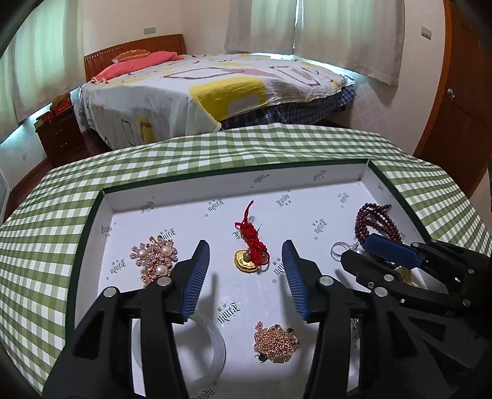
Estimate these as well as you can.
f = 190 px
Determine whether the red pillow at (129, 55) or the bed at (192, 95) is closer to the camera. bed
